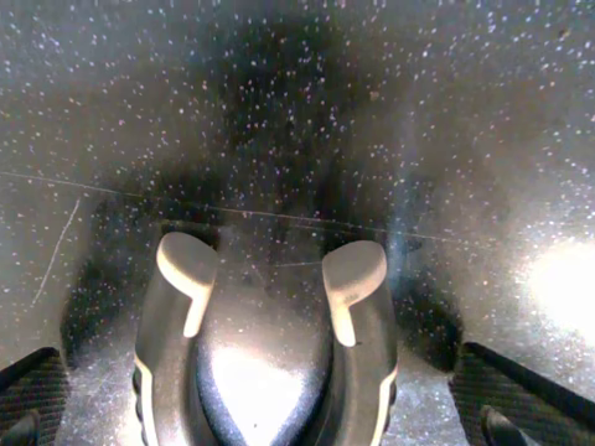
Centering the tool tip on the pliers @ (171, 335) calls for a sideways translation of 14 millimetres left.
